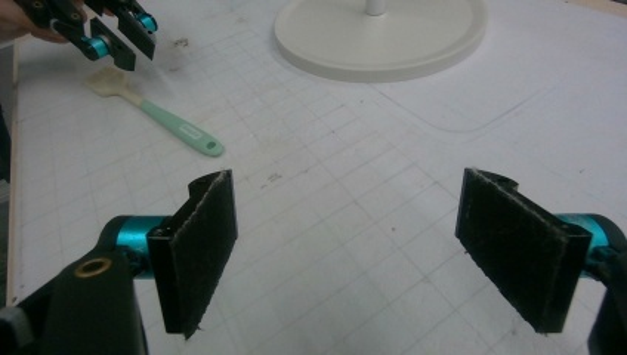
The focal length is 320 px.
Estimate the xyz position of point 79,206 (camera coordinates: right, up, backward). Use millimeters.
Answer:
(-161, -20, -219)

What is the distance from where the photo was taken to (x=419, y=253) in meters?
0.169

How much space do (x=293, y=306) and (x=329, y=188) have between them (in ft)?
0.244

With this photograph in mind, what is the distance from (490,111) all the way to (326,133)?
119mm

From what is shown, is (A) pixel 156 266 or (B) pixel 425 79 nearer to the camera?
(A) pixel 156 266

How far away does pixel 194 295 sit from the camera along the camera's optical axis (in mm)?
75

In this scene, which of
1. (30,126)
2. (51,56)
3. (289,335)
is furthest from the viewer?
(51,56)

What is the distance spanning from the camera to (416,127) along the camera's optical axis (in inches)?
8.96

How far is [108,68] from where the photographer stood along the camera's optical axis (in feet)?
1.109

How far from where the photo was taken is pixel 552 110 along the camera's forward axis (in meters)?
0.223

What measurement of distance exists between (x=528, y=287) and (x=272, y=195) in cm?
15.2

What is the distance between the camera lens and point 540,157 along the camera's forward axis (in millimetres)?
199

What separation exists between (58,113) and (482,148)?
362mm

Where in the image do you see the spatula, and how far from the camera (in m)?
[173, 124], 0.259 m

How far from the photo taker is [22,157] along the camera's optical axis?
0.857ft

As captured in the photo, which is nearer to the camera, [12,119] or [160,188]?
[160,188]

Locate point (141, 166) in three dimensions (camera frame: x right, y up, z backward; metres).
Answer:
(-0.128, 0.008, -0.237)

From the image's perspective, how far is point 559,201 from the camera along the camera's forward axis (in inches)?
7.00
